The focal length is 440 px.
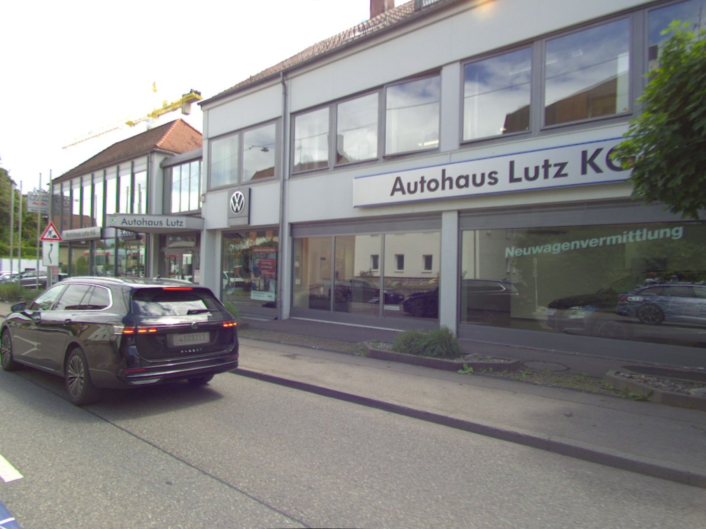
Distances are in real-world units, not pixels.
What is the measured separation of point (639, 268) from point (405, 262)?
8181 mm

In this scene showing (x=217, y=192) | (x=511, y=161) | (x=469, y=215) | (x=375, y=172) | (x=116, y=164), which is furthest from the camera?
(x=116, y=164)

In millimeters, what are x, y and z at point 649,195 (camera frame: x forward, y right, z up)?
(8050, 5115, 1159)

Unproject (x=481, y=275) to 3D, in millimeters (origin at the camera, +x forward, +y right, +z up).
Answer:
(29459, 8311, -672)

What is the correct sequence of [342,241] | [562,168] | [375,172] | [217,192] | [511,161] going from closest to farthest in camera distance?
[562,168] → [511,161] → [375,172] → [217,192] → [342,241]

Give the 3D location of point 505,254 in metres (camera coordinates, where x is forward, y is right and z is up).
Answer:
(17.88, 5.95, 0.40)

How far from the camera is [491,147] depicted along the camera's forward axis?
9.31 meters

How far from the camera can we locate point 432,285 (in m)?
28.3

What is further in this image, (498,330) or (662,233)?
(662,233)

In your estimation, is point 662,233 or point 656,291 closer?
point 662,233

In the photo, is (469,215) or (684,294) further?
(684,294)

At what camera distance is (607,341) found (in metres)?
8.36

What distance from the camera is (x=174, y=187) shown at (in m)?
18.0

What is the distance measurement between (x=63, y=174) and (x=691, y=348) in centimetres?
2804

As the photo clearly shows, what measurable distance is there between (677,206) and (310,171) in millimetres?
8353

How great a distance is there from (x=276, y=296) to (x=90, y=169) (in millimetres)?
15080

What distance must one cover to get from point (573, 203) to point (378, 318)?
200 inches

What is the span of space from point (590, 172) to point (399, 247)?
34.0 feet

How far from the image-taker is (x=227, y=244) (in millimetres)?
15979

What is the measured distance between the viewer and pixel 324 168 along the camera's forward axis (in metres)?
12.3

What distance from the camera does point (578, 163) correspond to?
8.40 m

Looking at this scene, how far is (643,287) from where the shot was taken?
16.0 metres

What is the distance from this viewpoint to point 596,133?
27.0 ft
